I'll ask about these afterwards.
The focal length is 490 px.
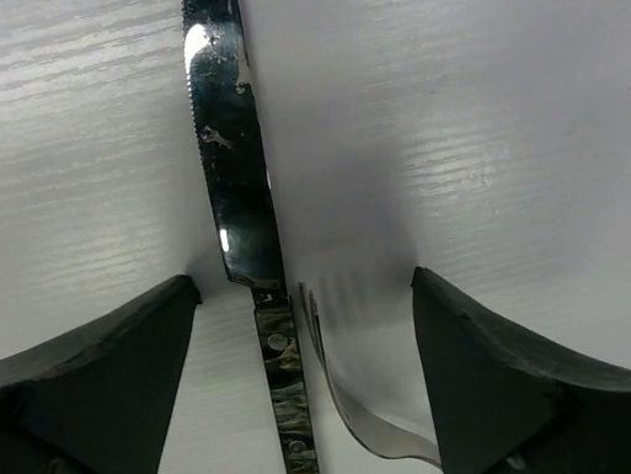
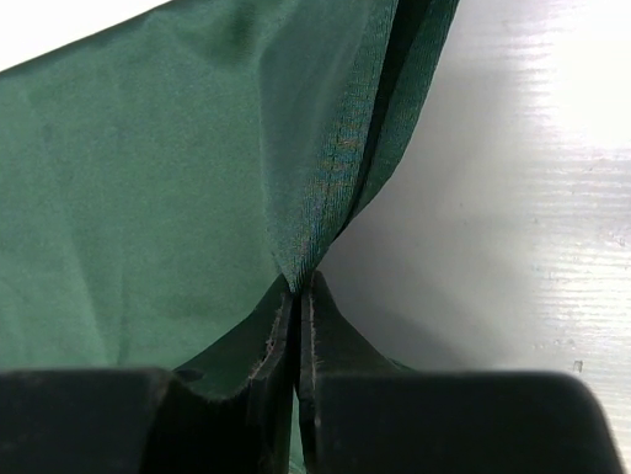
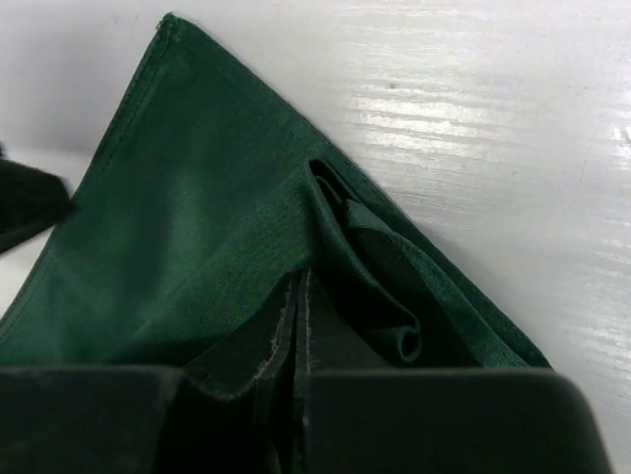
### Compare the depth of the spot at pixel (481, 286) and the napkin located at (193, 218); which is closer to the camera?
Going with the spot at pixel (481, 286).

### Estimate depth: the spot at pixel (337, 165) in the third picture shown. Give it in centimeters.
Approximately 14.5 centimeters.

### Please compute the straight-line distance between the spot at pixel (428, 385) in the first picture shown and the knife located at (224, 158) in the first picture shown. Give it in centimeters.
I get 8.3 centimeters.

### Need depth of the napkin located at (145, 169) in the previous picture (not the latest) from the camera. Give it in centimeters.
25.9 centimeters.

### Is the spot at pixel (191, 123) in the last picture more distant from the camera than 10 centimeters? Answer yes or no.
yes

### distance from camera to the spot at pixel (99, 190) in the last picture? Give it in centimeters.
The depth is 19.1 centimeters.

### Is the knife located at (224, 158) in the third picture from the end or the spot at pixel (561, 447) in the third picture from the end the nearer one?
The nearer one is the spot at pixel (561, 447) in the third picture from the end.

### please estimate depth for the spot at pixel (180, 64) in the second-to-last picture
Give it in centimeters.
23.5 centimeters or so.

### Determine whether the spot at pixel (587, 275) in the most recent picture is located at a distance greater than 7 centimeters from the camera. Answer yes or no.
yes

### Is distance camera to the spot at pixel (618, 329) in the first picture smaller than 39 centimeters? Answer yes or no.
yes

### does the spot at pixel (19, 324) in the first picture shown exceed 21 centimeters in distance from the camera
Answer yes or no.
no

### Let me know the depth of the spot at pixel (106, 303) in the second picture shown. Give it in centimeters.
It's about 29.0 centimeters away.

